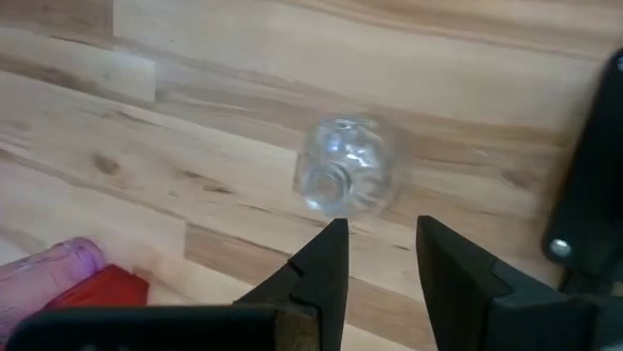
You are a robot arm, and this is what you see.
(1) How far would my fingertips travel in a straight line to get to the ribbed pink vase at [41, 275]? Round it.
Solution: 0.38 metres in a straight line.
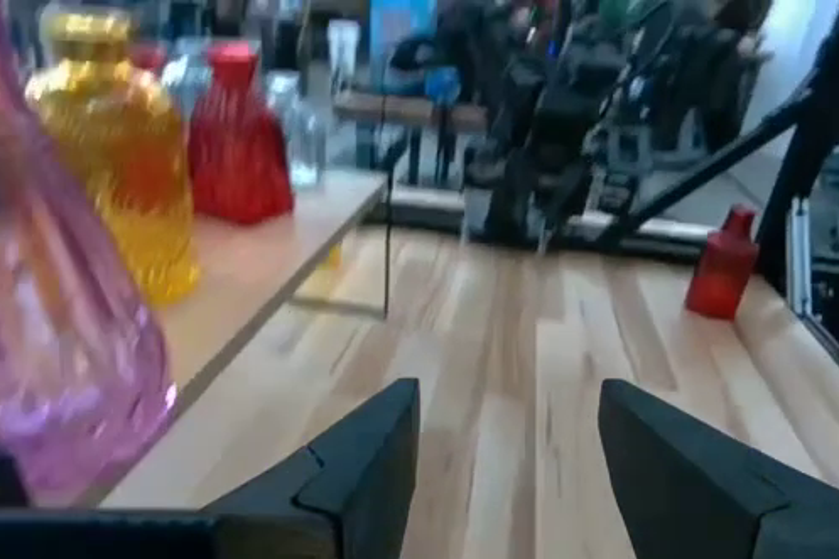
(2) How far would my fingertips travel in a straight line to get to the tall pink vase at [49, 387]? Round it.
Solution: 0.14 metres in a straight line.
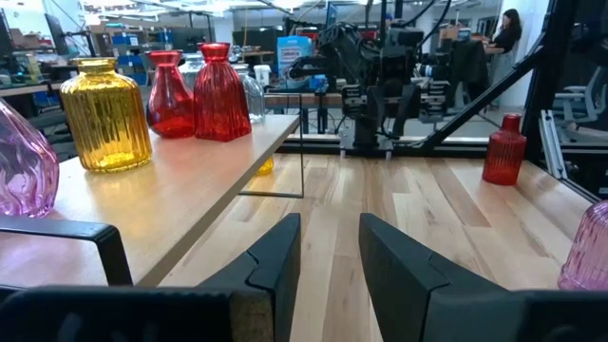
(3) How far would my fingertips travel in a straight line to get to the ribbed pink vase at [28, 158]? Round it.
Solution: 0.20 metres in a straight line.
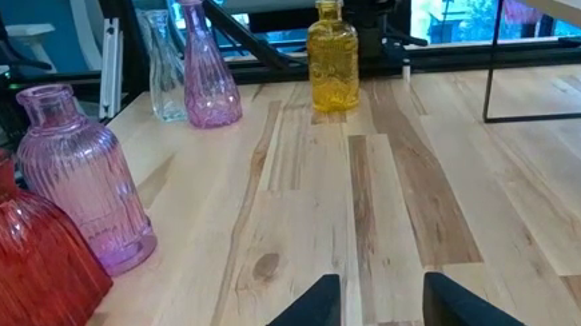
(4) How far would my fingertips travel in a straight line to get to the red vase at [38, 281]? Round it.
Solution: 0.23 metres in a straight line.
